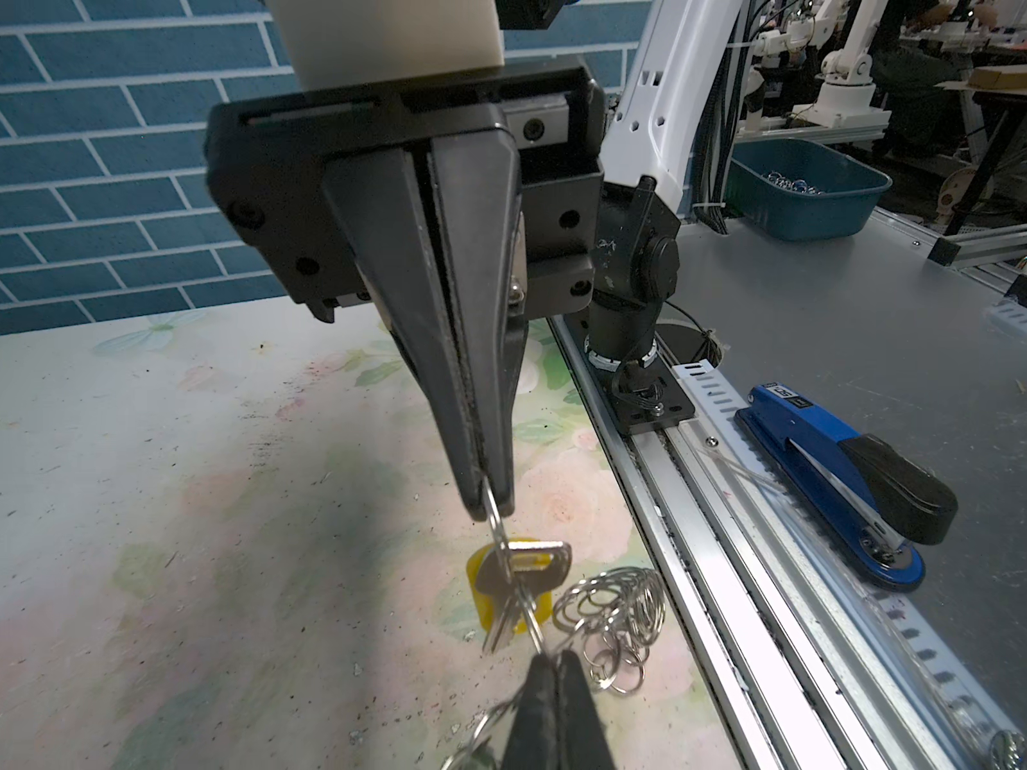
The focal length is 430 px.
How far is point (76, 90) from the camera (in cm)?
44.5
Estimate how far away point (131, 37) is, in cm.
43.1
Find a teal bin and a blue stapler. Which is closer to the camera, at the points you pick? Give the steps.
Teal bin: pixel (793, 215), depth ≈ 59.4 cm
Blue stapler: pixel (882, 504), depth ≈ 25.1 cm
Compare the depths: 25.1 < 59.4
Closer to the camera: blue stapler
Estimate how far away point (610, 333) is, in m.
0.369
